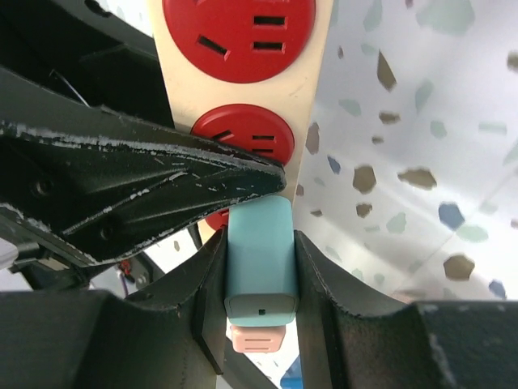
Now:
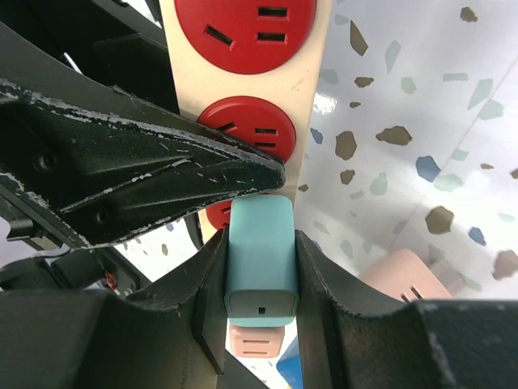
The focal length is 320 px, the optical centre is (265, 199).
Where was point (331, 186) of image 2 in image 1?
[346, 217]
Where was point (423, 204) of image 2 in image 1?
[443, 249]
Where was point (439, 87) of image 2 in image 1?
[473, 135]
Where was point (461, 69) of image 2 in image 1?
[500, 120]
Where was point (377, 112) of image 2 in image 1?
[401, 151]
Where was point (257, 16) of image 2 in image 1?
moved
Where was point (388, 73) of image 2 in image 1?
[416, 113]
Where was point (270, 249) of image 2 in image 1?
moved
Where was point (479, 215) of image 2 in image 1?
[503, 269]
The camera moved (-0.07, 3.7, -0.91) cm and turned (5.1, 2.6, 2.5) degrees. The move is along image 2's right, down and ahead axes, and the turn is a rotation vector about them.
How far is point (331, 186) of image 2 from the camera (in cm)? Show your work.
In image 1: (346, 217)
Lens distortion: small
With the camera's turn undone = (346, 217) rotated by (-5.1, -2.6, -2.5) degrees = (333, 242)
Shift in y = 242 - 186 = 56 px
Pixels from centre = 242 - 199 = 43 px
Depth = (focal length * move down - pixels from centre * move ahead) / shift = (320 * 3.7 - 43 * (-0.91)) / 56 = (1184 - (-39.13)) / 56 = 1223.13 / 56 = 21.8 cm
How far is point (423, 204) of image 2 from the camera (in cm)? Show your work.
In image 1: (443, 249)
Lens distortion: small
With the camera's turn undone = (443, 249) rotated by (-5.1, -2.6, -2.5) degrees = (430, 270)
Shift in y = 270 - 204 = 66 px
Pixels from centre = 270 - 199 = 71 px
Depth = (focal length * move down - pixels from centre * move ahead) / shift = (320 * 3.7 - 71 * (-0.91)) / 66 = (1184 - (-64.61)) / 66 = 1248.61 / 66 = 18.9 cm
